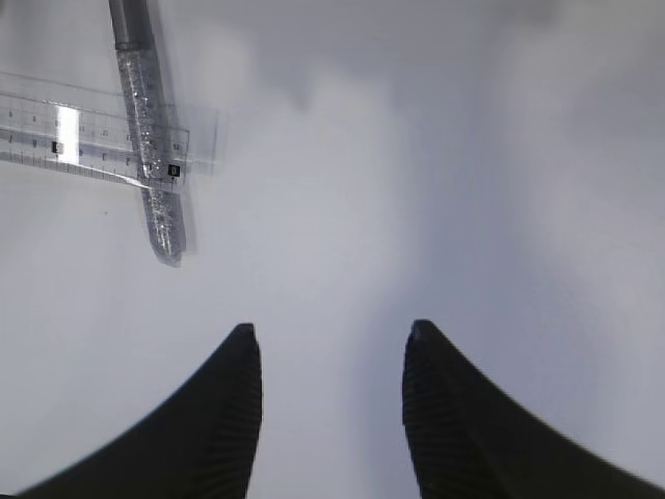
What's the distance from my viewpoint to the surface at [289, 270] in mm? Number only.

255

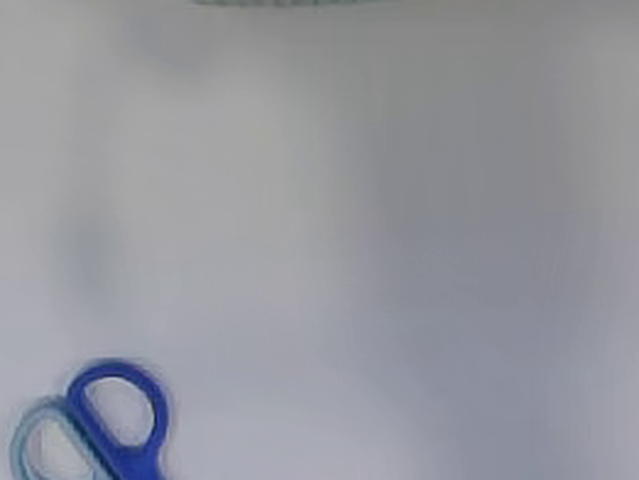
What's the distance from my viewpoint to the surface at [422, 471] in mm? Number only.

374

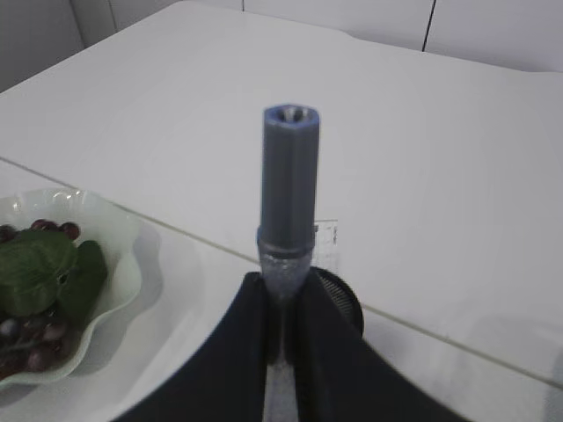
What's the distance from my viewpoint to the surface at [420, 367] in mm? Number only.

363

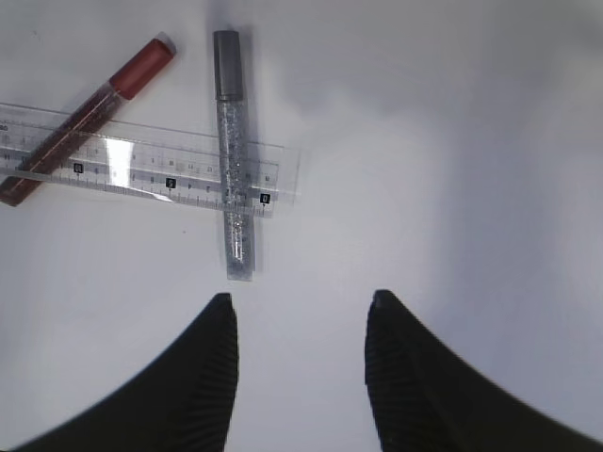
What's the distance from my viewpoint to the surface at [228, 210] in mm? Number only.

242

